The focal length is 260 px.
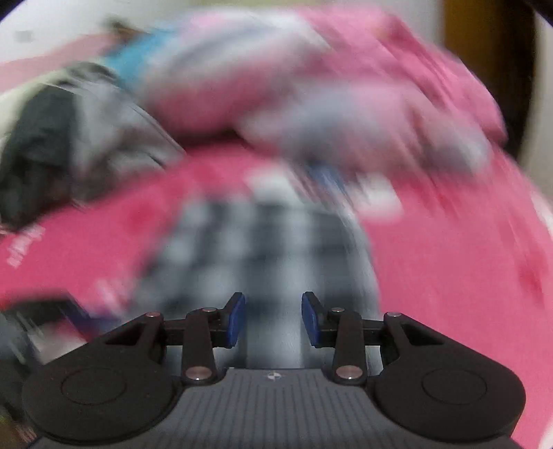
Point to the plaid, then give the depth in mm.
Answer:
[270,249], 240 mm

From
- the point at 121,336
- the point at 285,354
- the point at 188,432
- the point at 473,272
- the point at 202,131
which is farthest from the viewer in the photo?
the point at 202,131

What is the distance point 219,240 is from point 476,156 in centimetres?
51.8

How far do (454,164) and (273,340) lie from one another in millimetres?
458

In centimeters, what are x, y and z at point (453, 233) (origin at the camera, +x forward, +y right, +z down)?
(30.0, 24.4, -1.0)

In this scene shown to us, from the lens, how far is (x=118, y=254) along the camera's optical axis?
0.295 m

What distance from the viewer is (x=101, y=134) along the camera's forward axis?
0.370m

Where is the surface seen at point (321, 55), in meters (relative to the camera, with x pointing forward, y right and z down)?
(0.397, 0.083, -0.355)

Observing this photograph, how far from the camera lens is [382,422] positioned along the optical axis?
40 mm

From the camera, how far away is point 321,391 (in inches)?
2.06

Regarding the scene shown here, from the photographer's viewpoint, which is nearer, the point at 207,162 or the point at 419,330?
the point at 419,330

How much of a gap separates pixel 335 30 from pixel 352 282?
1.705 ft

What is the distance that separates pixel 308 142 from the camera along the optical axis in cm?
40.6

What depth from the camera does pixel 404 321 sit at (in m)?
0.083

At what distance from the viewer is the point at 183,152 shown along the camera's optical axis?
1.718 ft

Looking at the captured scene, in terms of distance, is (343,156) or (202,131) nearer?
(343,156)

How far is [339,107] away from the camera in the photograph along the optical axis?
1.201ft

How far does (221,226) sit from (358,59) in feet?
1.523
